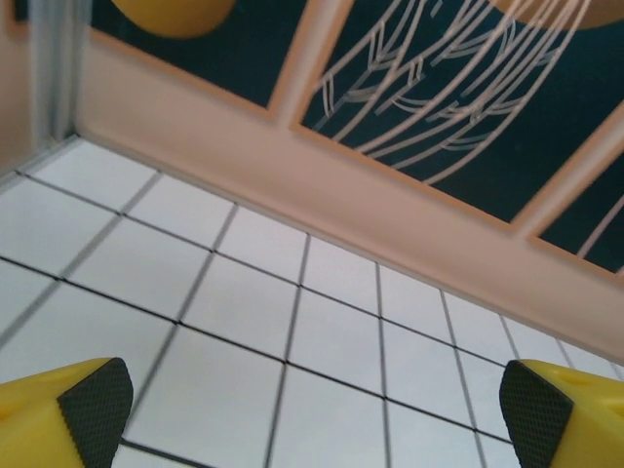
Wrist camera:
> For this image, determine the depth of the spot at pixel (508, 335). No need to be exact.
Around 52 cm.
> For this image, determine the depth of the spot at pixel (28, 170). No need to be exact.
Around 39 cm.
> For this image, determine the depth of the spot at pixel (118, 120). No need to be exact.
Around 48 cm.
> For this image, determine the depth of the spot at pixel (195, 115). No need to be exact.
Around 47 cm.
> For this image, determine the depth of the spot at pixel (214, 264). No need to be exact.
Around 39 cm.
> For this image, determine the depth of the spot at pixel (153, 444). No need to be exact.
Around 25 cm.
